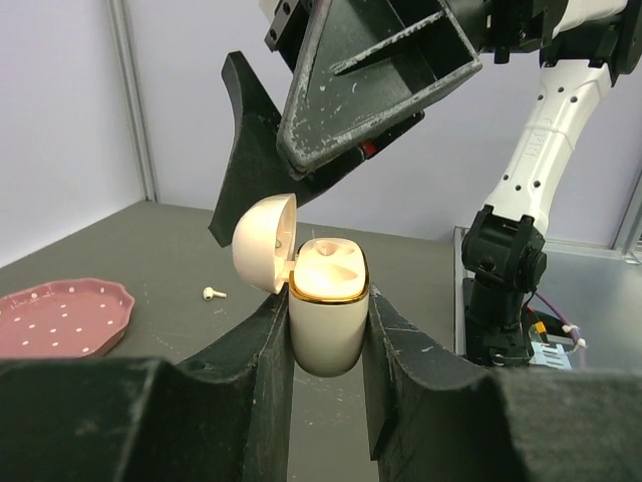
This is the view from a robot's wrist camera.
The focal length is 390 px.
Which is at less depth: the surface at (214, 276) or the surface at (479, 39)? Reply in plain English.
That's the surface at (479, 39).
I'm checking: the surface at (504, 25) further than 60 cm from the camera? Write 1 for yes and 0 for no.
0
Is the separation between the surface at (540, 27) and the camera under 20 cm? Write 1 for yes and 0 for no.
0
Along the viewing direction, how far away is the surface at (515, 161)? Answer in centimetres. Reply in plain English.
44.9 cm.
Find the distance between the surface at (548, 131) and the camera. Answer in centimetres. Reply in plain English.
Estimated at 43.1 cm.
